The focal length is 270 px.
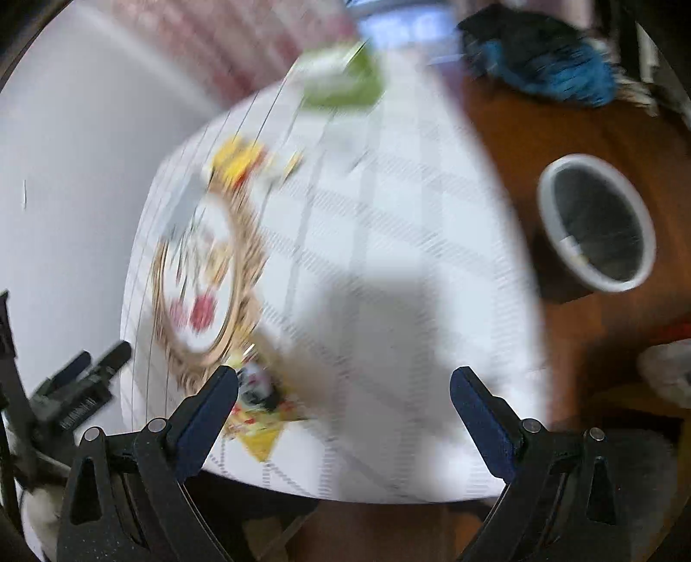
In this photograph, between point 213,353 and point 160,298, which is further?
point 160,298

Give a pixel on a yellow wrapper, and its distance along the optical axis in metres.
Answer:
[259,428], 0.195 metres

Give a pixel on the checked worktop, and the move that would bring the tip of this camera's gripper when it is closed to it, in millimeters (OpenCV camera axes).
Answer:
(389, 225), offset (34, -89, 72)

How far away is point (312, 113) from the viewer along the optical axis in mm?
274

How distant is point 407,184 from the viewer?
0.204 meters

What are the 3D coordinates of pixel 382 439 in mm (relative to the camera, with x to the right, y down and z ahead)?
(26, 101, 162)

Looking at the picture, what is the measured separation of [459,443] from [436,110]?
11.48 inches

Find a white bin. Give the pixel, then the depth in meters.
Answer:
(557, 234), 0.283 meters

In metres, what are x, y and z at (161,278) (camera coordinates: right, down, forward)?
(-0.249, -0.020, 0.303)

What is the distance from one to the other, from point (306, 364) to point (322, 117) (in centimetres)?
26.8

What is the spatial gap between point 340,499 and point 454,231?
0.720ft

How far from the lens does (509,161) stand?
0.592 m

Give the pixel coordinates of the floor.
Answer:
(562, 126)

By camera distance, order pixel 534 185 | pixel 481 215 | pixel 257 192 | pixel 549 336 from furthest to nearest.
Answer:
pixel 534 185
pixel 549 336
pixel 257 192
pixel 481 215

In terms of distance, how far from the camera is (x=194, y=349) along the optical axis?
245mm

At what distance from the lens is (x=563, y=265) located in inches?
12.64

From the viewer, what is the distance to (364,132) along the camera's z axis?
0.235m

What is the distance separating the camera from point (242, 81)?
25.89 inches

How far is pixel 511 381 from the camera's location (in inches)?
5.60

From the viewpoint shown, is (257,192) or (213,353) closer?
(213,353)

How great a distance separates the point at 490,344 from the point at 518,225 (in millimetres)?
563
